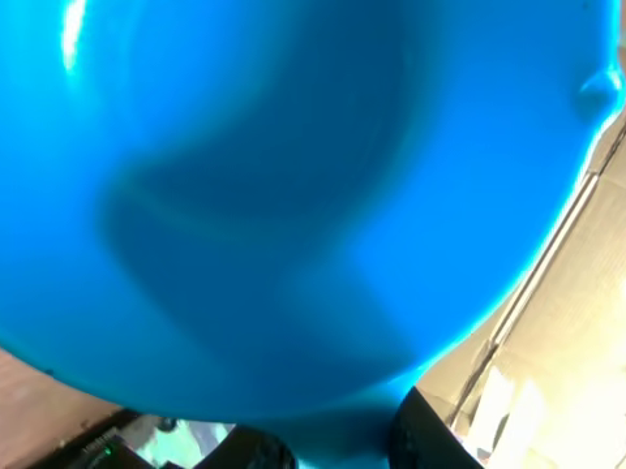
Input: Not the pixel distance, the real one: how far is the spot at x=530, y=61 from the spot at x=545, y=115? Measure in centimeters. Roughly is fine.
Output: 1 centimetre
Input: please estimate depth for the spot at x=530, y=61
Measure in centimeters. Roughly is fine.
Output: 7 centimetres
Input: Depth estimate for the spot at x=93, y=349, please. Measure in centimeters. Roughly is fine.
Output: 7 centimetres
Input: From where the camera stands, is the spot at x=16, y=369 or the spot at x=564, y=115 closer?
Output: The spot at x=564, y=115
Input: What's the camera's distance to the spot at x=29, y=119? Measure in centimeters. Roughly is fine.
Output: 8 centimetres
